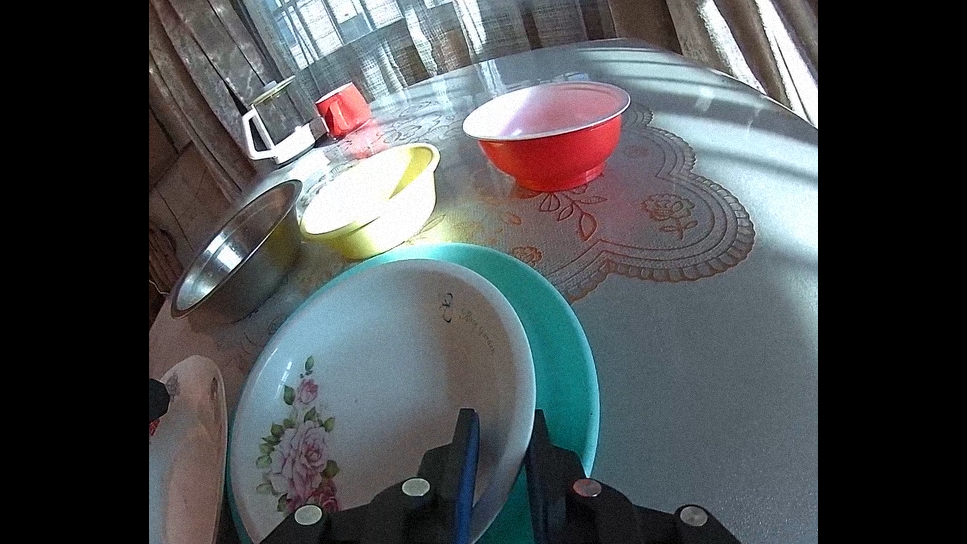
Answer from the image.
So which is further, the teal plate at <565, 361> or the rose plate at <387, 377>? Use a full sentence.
Out of the teal plate at <565, 361> and the rose plate at <387, 377>, the one further from the camera is the rose plate.
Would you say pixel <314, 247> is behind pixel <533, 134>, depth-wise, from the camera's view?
yes
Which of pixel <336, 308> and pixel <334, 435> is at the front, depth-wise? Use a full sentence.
Pixel <336, 308> and pixel <334, 435> differ in depth, and the closer of them is pixel <334, 435>.
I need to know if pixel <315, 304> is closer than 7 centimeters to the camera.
no
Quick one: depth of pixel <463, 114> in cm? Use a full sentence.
The estimated depth of pixel <463, 114> from the camera is 43.2 centimeters.
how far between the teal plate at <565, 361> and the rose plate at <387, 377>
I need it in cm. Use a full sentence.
Between the teal plate at <565, 361> and the rose plate at <387, 377>, the distance is 8.3 centimeters.
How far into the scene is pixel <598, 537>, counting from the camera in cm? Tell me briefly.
In camera coordinates, pixel <598, 537> has a depth of 5.3 centimeters.
